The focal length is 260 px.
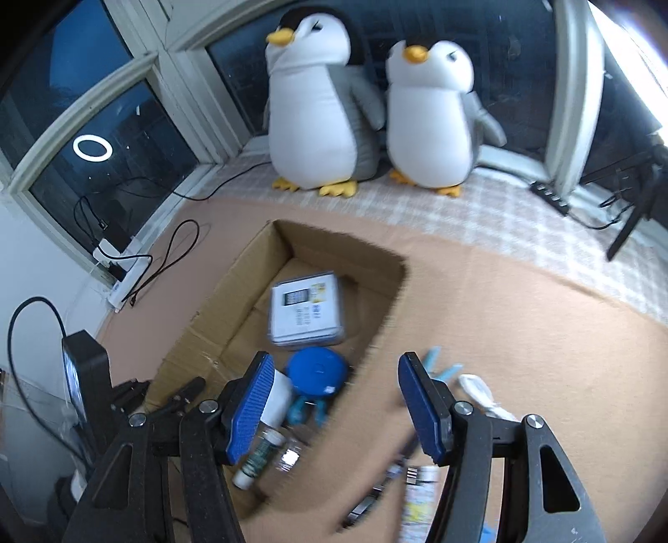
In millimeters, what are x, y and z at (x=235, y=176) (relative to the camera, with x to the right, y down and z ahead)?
(-221, -251, 502)

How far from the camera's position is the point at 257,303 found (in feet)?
0.962

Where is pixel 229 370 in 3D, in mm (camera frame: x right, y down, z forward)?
(-117, 89, 260)

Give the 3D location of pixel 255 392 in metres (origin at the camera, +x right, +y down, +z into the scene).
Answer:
(-0.030, 0.038, 0.088)

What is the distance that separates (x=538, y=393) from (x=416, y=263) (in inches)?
7.40

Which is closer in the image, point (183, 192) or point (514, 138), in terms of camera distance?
point (514, 138)

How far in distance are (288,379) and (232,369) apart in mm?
84

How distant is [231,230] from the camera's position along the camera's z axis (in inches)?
15.48

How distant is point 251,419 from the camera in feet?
0.262

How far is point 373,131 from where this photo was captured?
31.3 cm

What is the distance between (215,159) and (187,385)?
0.566 metres

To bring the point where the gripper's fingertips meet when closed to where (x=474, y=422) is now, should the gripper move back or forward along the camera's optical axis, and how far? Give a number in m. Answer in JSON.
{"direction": "back", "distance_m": 0.067}

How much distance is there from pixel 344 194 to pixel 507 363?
303mm

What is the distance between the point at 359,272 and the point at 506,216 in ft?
0.696

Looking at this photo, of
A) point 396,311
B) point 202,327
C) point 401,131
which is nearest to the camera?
point 396,311

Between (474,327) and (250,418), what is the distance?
215 millimetres

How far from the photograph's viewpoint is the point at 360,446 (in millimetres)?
194

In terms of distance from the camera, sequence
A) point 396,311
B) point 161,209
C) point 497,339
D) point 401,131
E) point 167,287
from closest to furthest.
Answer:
point 396,311, point 497,339, point 401,131, point 167,287, point 161,209

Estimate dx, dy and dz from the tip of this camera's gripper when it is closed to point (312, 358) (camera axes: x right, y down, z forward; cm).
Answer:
(-2.1, 2.3, 9.2)

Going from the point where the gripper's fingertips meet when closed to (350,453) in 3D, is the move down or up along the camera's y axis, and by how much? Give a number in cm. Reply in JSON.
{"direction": "down", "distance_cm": 10.6}

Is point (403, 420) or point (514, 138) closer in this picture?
point (403, 420)

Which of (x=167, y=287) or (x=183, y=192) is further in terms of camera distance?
(x=183, y=192)

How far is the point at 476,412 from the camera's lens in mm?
67

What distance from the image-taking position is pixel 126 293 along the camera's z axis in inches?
15.54

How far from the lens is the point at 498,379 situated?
18.8 cm

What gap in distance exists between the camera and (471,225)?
0.918 ft

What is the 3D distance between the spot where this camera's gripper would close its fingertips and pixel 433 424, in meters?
0.068
